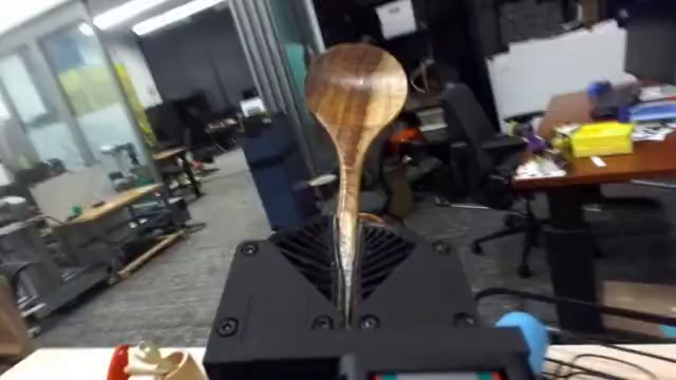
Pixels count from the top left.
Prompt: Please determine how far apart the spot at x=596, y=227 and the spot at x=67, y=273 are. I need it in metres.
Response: 4.4 metres

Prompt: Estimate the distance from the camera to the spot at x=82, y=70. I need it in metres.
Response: 4.4 metres

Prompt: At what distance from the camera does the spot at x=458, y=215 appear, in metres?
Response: 3.4 metres

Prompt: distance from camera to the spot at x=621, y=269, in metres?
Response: 2.1 metres

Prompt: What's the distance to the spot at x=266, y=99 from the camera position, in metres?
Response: 4.2 metres

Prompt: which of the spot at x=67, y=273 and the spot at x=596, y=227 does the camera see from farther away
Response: the spot at x=67, y=273

